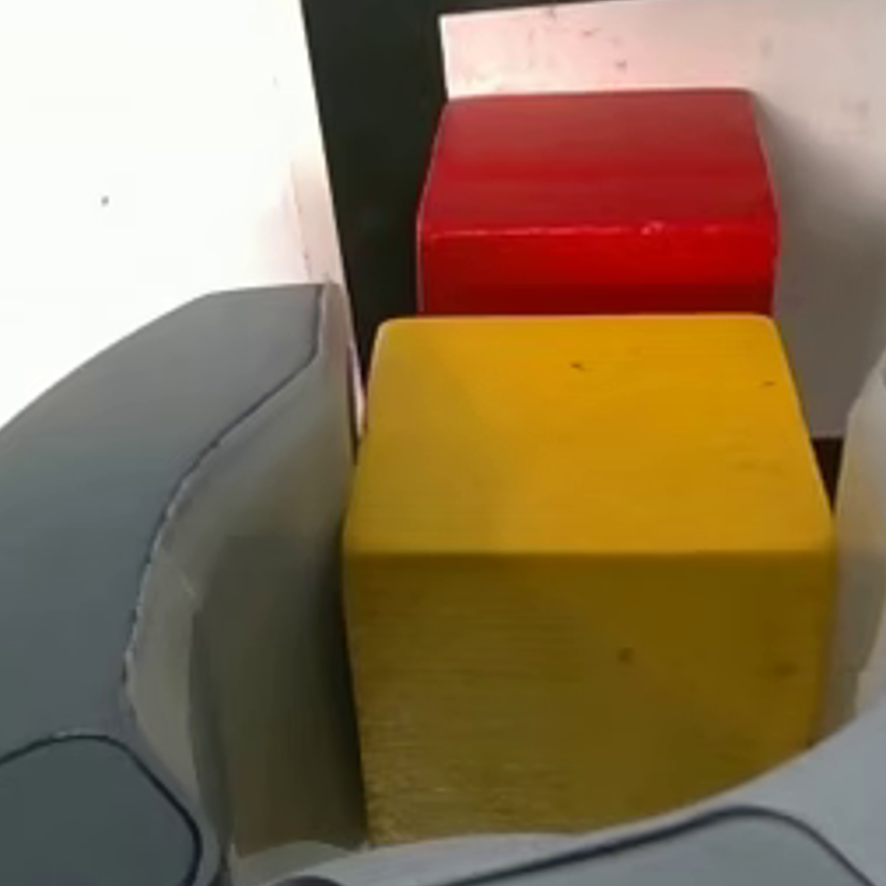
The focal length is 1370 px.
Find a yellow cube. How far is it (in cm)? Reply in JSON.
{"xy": [590, 537], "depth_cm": 11.1}
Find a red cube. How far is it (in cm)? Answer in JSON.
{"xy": [590, 197], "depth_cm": 15.6}
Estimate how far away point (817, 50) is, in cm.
17.5
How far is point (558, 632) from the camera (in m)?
0.11
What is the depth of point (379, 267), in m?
0.20
